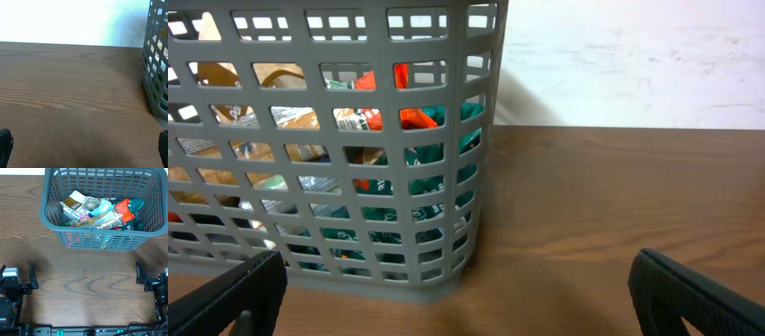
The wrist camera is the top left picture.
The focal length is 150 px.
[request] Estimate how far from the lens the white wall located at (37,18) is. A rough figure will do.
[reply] 57 centimetres
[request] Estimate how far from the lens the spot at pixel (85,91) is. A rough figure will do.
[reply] 38 centimetres
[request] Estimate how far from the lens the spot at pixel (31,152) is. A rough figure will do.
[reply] 25 centimetres
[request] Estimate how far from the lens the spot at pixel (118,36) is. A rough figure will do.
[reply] 58 centimetres
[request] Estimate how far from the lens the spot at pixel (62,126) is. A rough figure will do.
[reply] 29 centimetres
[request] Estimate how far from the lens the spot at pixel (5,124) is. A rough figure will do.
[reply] 29 centimetres
